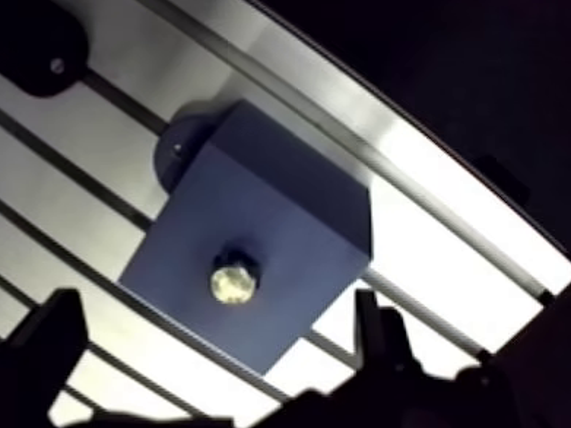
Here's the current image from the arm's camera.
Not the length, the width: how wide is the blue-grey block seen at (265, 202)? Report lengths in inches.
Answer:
~2.9 inches
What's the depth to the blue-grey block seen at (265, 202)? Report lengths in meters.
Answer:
~0.199 meters
